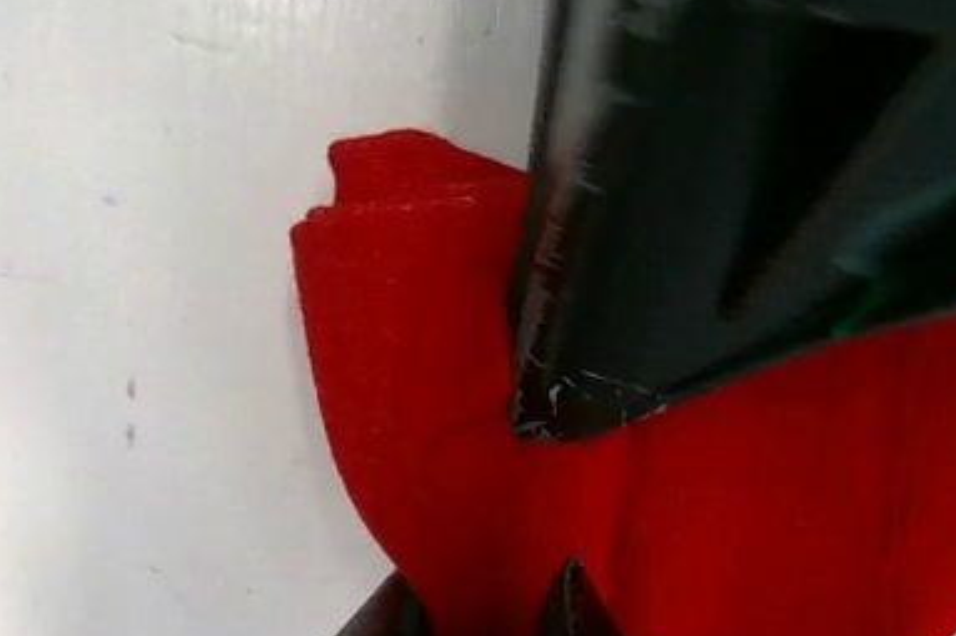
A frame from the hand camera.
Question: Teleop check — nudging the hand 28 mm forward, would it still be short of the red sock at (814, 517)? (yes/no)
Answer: No.

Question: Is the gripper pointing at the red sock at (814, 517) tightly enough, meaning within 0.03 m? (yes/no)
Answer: No.

